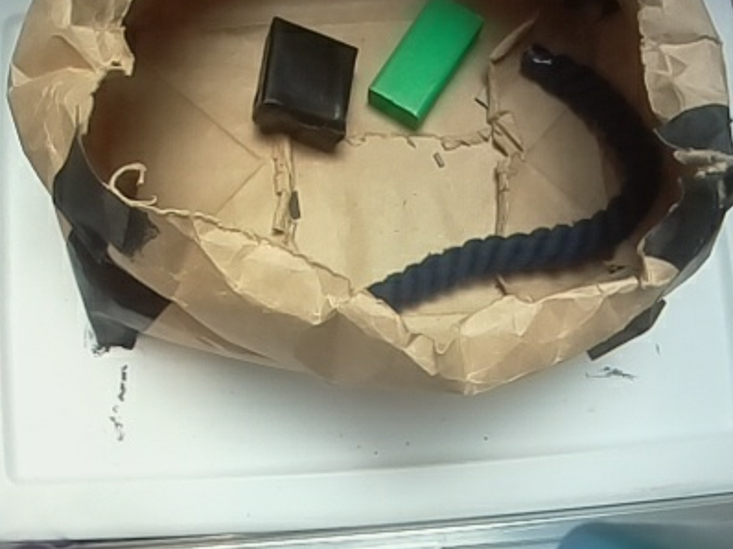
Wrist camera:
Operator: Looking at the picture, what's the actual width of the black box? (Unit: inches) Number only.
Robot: 1.7
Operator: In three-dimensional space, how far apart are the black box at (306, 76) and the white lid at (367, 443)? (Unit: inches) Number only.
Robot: 6.8
